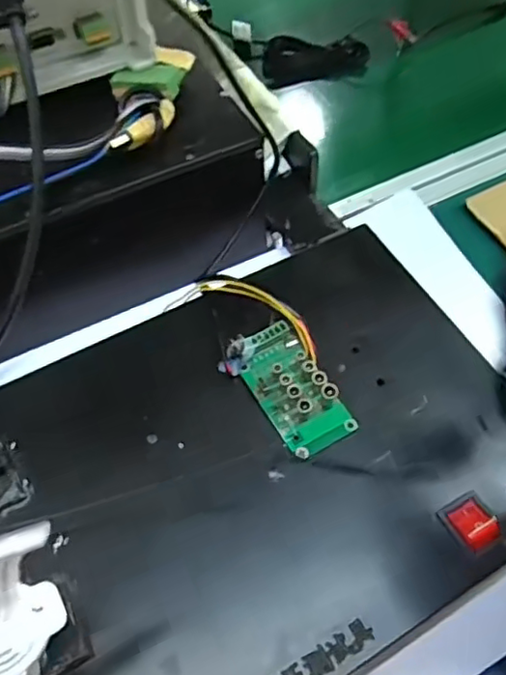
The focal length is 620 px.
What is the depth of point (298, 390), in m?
0.339
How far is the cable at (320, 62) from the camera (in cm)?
60.6
